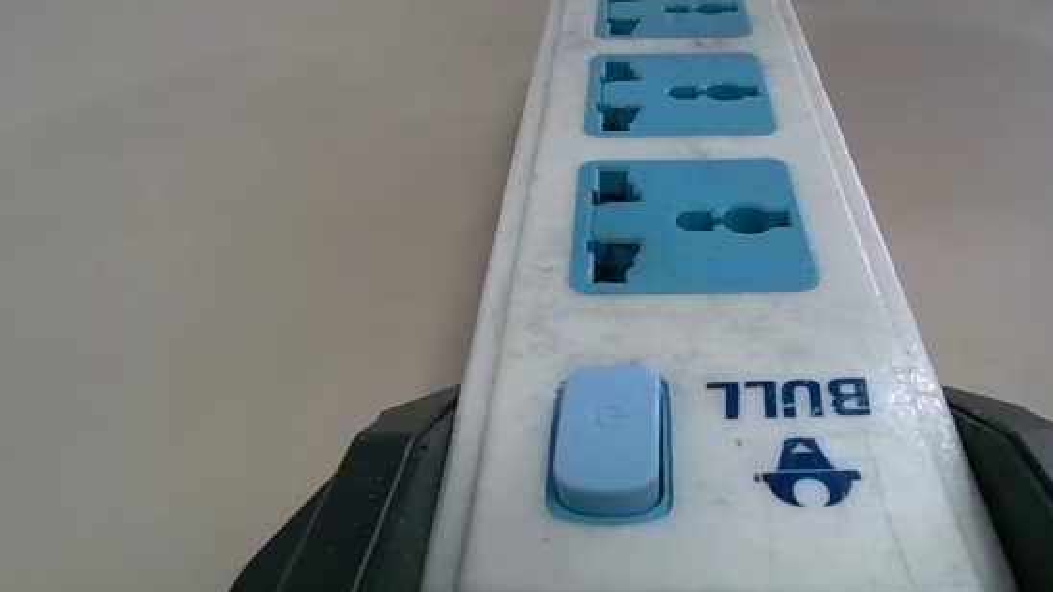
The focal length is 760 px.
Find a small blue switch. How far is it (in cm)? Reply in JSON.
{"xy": [608, 469], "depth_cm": 7.6}
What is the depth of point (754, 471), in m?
0.079
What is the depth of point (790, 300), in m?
0.098
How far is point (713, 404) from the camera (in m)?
0.086
